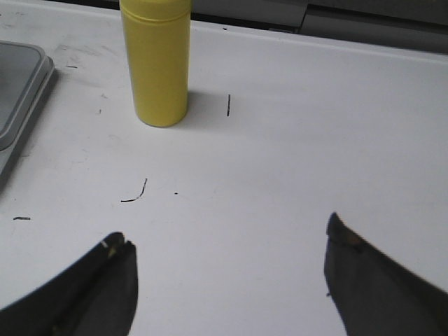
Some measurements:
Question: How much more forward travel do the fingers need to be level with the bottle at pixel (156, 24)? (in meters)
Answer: Around 0.218 m to go.

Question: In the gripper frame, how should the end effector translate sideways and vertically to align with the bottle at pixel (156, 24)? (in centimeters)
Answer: Move 6.0 cm left and 7.5 cm up.

